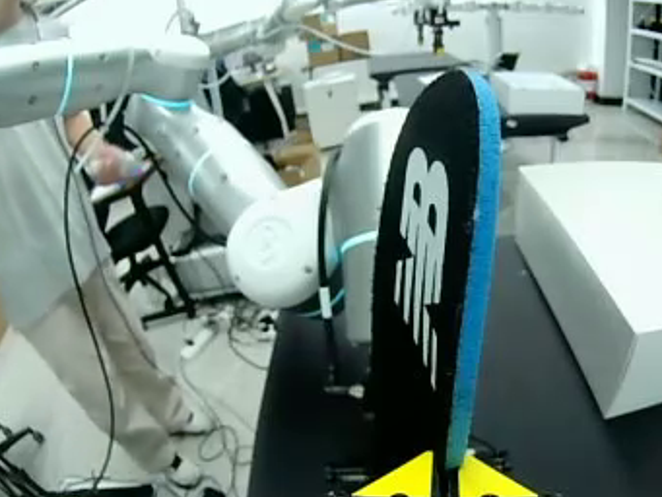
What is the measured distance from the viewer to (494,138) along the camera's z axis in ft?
0.286

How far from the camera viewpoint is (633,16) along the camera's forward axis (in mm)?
3143

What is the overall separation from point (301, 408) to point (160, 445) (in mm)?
974

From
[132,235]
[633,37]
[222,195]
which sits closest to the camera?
[222,195]

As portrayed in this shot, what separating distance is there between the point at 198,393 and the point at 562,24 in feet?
15.594

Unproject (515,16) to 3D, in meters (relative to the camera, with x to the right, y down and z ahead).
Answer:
(1.767, -2.612, 3.646)

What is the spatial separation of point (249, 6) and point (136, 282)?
3188 mm

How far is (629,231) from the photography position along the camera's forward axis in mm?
387

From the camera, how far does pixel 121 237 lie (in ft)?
6.863

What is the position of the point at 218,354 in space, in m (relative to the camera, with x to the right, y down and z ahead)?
(-0.517, 0.443, 1.747)

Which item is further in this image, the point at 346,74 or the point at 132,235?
the point at 346,74

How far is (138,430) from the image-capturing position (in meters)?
1.079

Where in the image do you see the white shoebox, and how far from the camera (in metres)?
[657,278], 0.313 metres

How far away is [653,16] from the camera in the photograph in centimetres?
303.1

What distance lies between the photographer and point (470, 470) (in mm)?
89

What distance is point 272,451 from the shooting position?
0.429 metres

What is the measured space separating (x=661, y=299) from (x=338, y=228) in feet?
0.997

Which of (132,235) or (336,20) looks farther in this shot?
(336,20)
